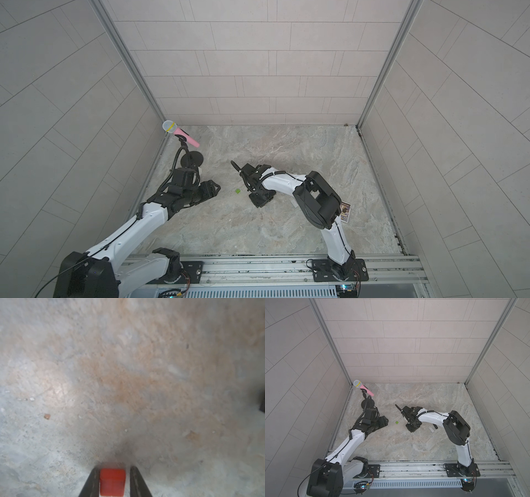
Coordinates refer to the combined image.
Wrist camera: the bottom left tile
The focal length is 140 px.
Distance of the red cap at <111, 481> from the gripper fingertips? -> roughly 0.007 m
